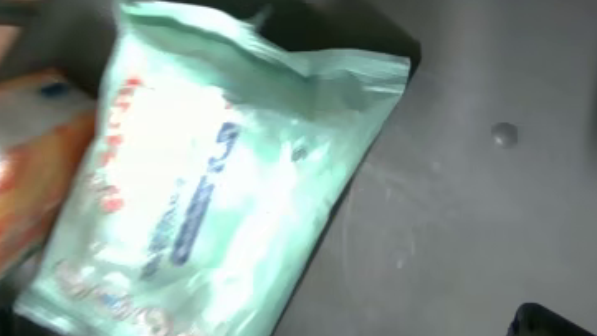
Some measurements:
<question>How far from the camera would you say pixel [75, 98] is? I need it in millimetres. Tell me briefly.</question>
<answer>From the lens, pixel [75, 98] is about 166 mm away.</answer>
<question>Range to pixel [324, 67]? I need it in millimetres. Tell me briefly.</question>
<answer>From where the picture was taken, pixel [324, 67] is about 139 mm away.</answer>
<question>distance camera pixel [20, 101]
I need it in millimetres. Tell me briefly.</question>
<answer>From where the picture was taken, pixel [20, 101] is about 150 mm away.</answer>
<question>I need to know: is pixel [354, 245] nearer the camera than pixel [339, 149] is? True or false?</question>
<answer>false</answer>
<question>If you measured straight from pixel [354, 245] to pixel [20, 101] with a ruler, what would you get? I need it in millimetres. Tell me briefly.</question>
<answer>The actual distance between pixel [354, 245] and pixel [20, 101] is close to 107 mm.</answer>
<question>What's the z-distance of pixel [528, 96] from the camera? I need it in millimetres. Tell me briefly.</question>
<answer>From the lens, pixel [528, 96] is about 138 mm away.</answer>
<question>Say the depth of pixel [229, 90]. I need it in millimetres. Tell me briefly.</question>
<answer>The estimated depth of pixel [229, 90] from the camera is 134 mm.</answer>
